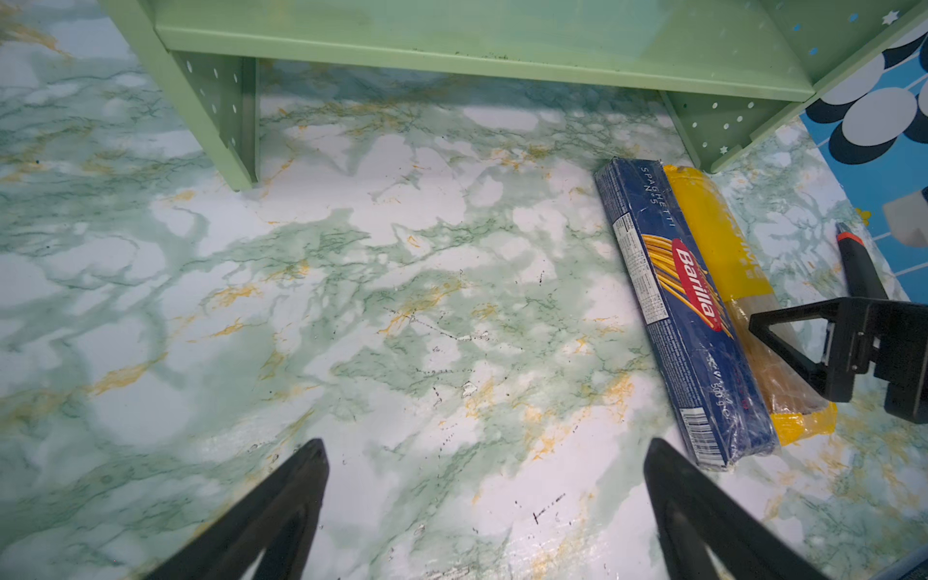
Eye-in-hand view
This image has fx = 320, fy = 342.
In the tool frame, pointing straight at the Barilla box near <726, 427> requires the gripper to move down.
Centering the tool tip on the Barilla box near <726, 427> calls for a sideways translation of 18 centimeters to the right.
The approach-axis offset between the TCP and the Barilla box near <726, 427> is 11 centimeters.
